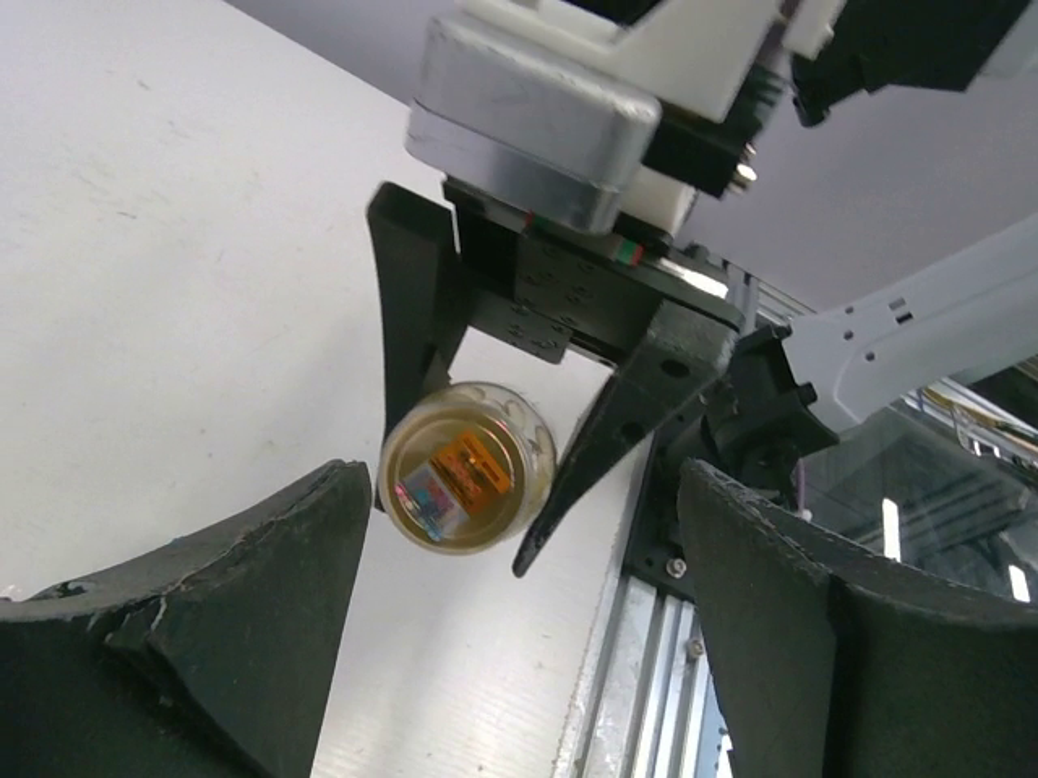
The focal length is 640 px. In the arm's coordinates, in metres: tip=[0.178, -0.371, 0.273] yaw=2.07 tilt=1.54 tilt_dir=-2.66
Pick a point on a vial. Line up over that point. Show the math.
Vial: pixel (466, 469)
Going straight down, the gripper lands at: (498, 500)
Gap right in the picture ≈ -0.009 m
Gap up in the picture ≈ 0.006 m
Picture right, in the arm's axes = (cos(yaw), sin(yaw)) = (cos(2.07), sin(2.07)) = (-0.479, 0.878)
Picture up, in the arm's axes = (-sin(yaw), cos(yaw)) = (-0.878, -0.479)
Move = gap right × picture right + gap up × picture up = -0.009 × (-0.479, 0.878) + 0.006 × (-0.878, -0.479) = (-0.001, -0.011) m
Goal = tip + move = (0.178, -0.371) + (-0.001, -0.011) = (0.177, -0.382) m
Distance to move = √((-0.001)² + (-0.011)²) = 0.011 m
Lined up already (within 0.02 m)? 0.011 < 0.02, so yes
